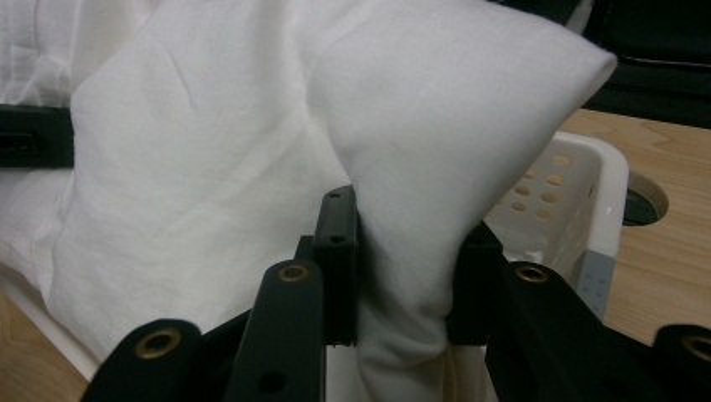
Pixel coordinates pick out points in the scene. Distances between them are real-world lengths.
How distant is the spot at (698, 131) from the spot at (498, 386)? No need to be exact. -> 32 cm
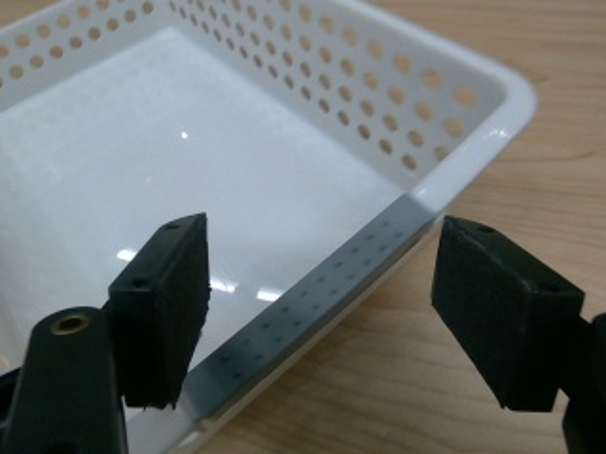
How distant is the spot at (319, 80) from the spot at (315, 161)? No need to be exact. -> 4 cm
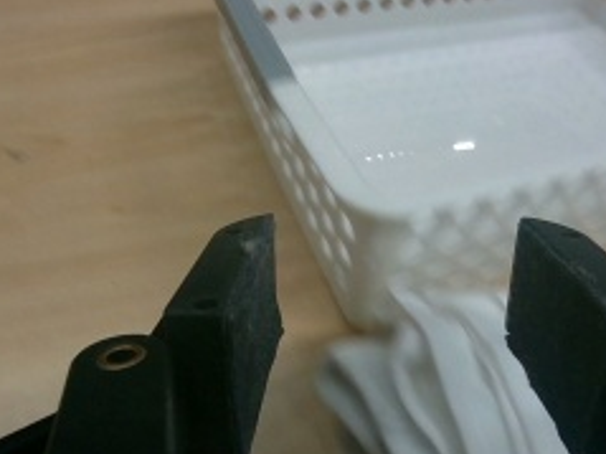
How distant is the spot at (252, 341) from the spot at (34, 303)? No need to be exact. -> 17 cm
